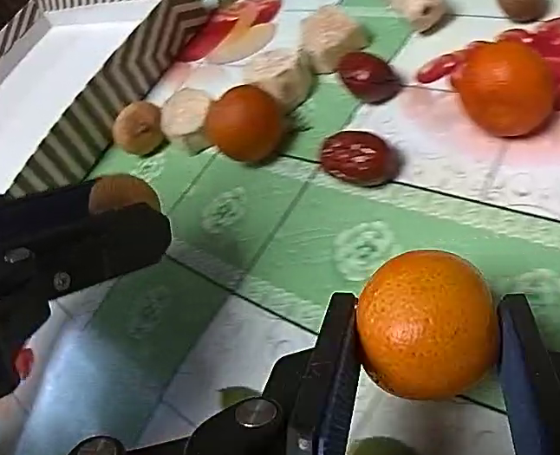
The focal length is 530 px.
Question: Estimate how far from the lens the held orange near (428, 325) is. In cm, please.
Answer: 10.3

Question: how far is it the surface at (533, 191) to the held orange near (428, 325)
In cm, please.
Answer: 7.9

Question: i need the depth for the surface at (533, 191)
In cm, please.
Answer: 15.5

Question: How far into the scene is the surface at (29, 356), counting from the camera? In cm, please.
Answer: 22.6

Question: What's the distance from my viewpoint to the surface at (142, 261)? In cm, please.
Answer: 16.1

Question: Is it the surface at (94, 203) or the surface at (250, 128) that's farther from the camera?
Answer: surface at (250, 128)

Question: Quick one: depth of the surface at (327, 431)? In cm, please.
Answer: 8.2

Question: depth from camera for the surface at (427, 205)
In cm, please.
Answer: 17.3

